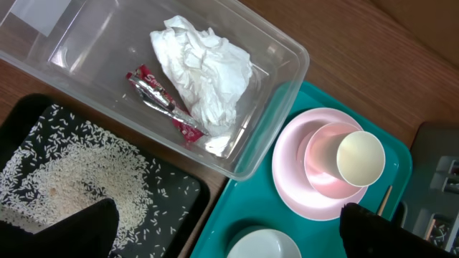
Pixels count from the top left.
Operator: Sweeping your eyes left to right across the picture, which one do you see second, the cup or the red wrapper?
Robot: the cup
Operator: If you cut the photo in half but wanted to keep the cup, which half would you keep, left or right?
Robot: right
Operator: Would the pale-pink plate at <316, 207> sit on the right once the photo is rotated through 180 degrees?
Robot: no
